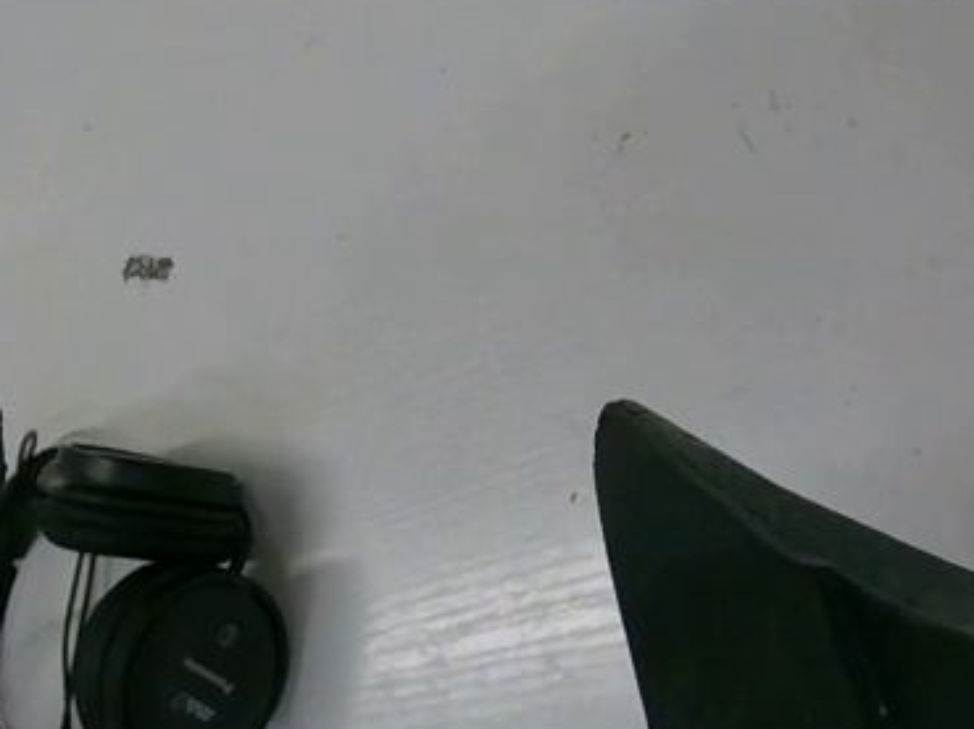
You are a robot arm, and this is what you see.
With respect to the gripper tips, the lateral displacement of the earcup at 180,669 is 0.042 meters left.
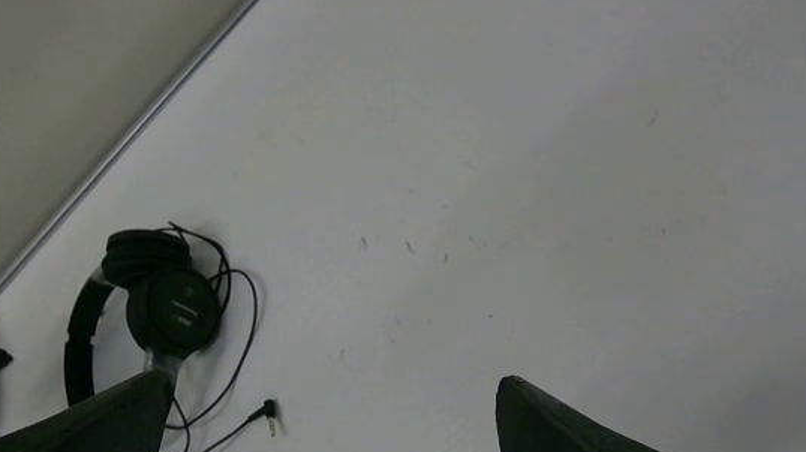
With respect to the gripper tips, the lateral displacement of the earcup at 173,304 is 0.125 meters left.
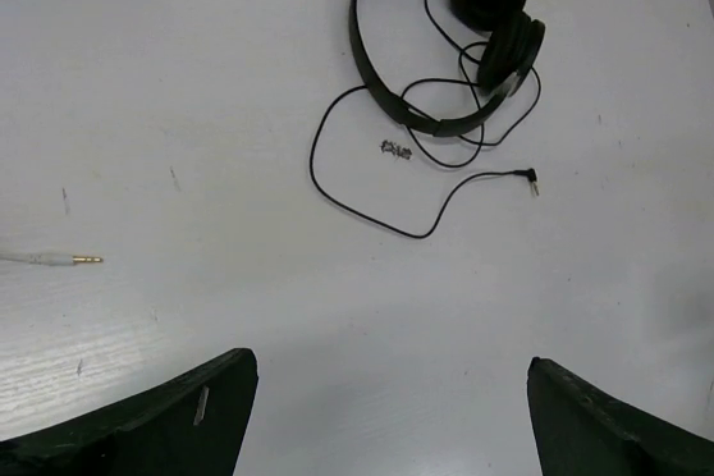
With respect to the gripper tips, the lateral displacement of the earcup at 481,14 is 0.068 meters right.
